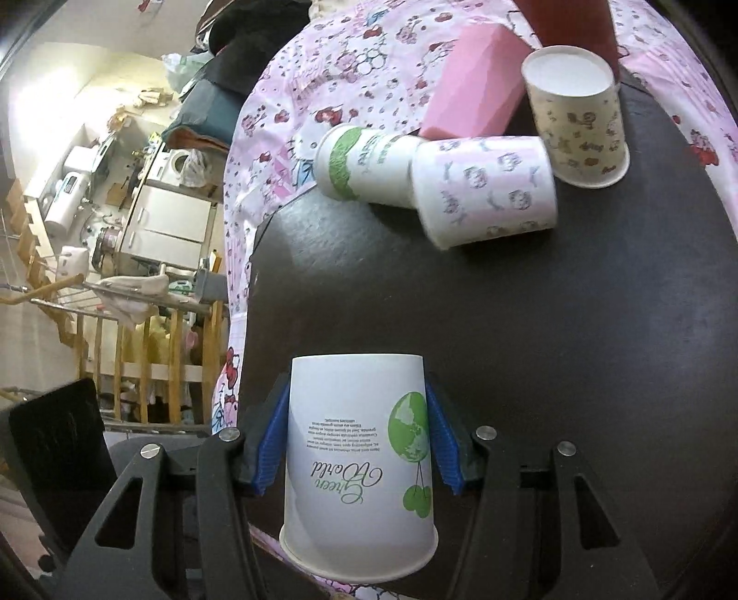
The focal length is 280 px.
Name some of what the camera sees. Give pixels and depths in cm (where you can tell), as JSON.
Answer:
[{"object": "green-banded cup", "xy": [364, 164], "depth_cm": 17.8}, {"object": "patterned cup", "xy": [579, 115]}, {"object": "Hello Kitty cup", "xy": [484, 189], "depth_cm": 11.8}, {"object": "pink box", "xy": [475, 87], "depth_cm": 13.1}, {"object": "dark round table", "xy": [507, 332], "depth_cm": 14.9}]

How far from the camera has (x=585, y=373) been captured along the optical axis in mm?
112

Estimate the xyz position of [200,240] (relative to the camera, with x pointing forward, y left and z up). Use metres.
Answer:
(2.294, 1.455, 0.612)

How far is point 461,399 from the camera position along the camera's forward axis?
0.16 m

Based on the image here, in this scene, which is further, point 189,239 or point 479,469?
point 189,239

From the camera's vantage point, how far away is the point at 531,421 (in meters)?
0.13

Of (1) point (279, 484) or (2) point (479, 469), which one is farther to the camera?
(1) point (279, 484)

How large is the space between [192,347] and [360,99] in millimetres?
2014

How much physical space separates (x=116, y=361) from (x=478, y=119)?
6.645ft

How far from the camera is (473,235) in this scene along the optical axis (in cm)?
14.1

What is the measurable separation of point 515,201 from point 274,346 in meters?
0.27

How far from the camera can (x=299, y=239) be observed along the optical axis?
30.5cm

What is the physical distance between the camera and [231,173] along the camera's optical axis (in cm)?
45.8

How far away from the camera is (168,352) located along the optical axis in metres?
1.50

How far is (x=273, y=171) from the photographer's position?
36.4 centimetres

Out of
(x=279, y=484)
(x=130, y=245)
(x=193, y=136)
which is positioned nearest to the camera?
(x=279, y=484)

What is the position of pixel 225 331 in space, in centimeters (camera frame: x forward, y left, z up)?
(146.8, 74.2, -13.5)

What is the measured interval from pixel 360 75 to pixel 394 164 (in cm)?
28.1
